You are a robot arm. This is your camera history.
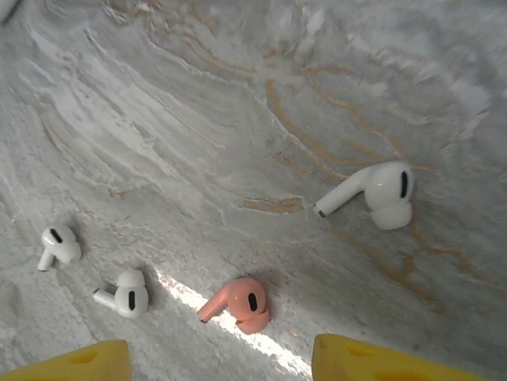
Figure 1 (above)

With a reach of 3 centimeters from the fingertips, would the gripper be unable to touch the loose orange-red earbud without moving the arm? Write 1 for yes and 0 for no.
1
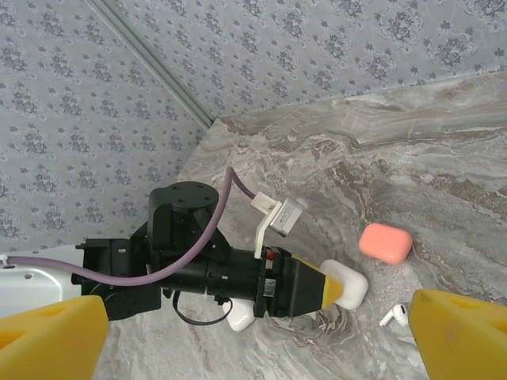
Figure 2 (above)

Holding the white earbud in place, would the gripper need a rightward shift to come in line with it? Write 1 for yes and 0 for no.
1
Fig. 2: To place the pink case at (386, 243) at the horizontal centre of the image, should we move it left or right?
Left
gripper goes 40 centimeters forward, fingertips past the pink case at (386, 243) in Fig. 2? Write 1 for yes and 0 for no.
1
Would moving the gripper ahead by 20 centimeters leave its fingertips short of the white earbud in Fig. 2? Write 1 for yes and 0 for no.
0
